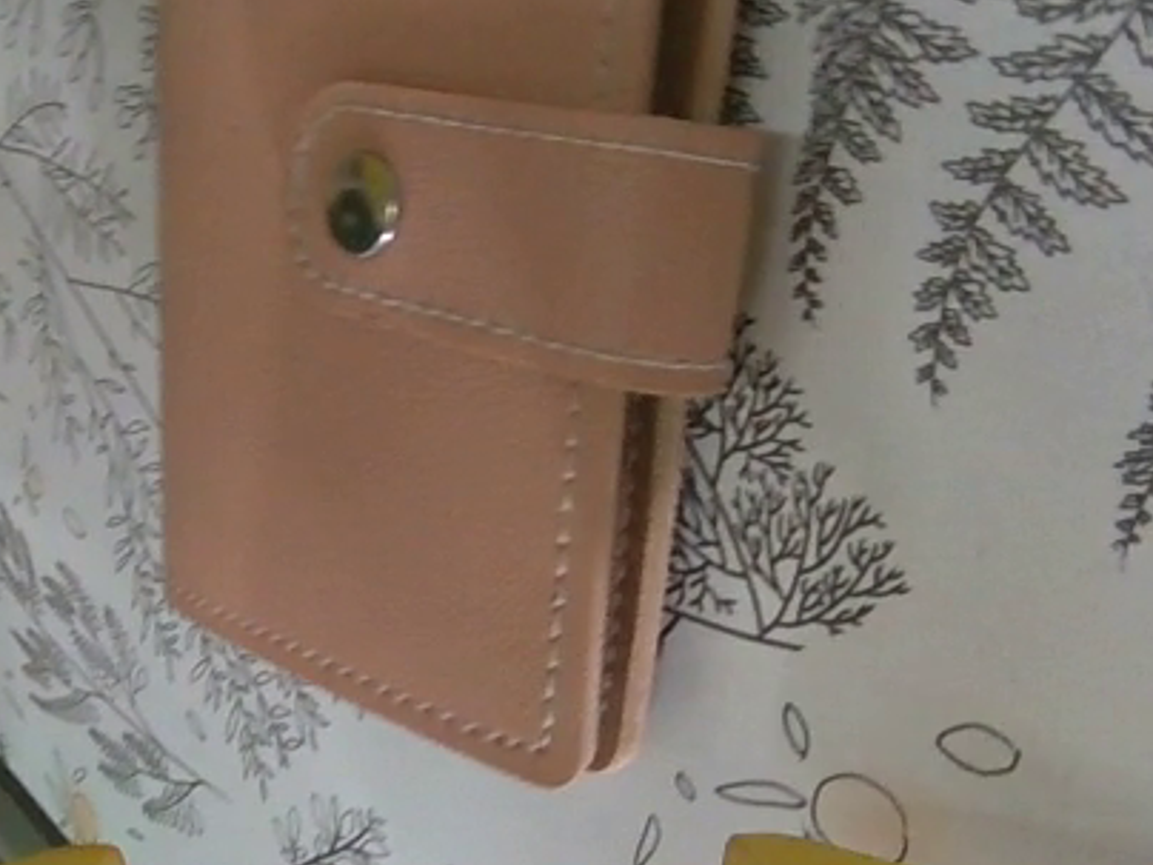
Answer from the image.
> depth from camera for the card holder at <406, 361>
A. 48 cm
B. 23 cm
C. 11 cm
C
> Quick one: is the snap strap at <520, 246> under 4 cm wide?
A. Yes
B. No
A
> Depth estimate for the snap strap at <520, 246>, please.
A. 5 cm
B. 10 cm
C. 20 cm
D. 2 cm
B
